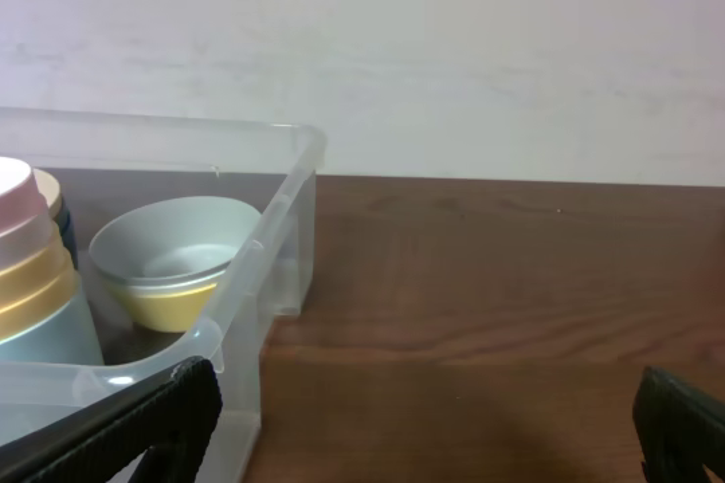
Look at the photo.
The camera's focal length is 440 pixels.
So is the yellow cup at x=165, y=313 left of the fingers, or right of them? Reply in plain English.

With the gripper as reference, the yellow cup at x=165, y=313 sits to the left.

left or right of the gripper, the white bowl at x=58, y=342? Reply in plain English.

For alignment with the white bowl at x=58, y=342, the direction of travel is left.

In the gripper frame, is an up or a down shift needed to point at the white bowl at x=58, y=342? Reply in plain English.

In gripper coordinates, pointing straight at the white bowl at x=58, y=342 requires the gripper to move down.

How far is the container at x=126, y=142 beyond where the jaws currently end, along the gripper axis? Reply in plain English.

The forward offset of the container at x=126, y=142 from the gripper's fingertips along the tool axis is 11.4 in.

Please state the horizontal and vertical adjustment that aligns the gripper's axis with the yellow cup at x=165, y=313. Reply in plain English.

In gripper coordinates, pointing the fingers straight at the yellow cup at x=165, y=313 calls for a shift of 7.0 in to the left and 3.9 in down.

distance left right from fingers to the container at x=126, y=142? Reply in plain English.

Lining my fingers up with the container at x=126, y=142 takes a sideways move of 9.7 in to the left.

